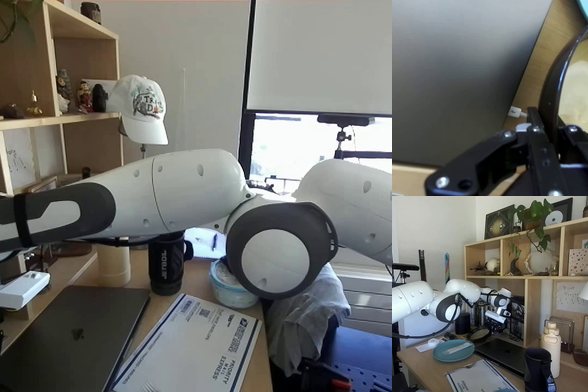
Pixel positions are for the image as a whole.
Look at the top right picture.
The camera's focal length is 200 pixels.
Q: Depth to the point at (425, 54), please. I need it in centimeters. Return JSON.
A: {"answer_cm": 17.2}
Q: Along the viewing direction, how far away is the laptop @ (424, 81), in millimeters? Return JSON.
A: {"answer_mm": 177}
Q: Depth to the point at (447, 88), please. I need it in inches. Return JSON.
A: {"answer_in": 7.3}
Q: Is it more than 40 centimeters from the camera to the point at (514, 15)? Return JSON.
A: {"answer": false}
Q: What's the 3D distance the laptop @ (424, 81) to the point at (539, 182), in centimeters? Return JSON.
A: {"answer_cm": 13.6}
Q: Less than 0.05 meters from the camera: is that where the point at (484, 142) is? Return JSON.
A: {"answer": false}
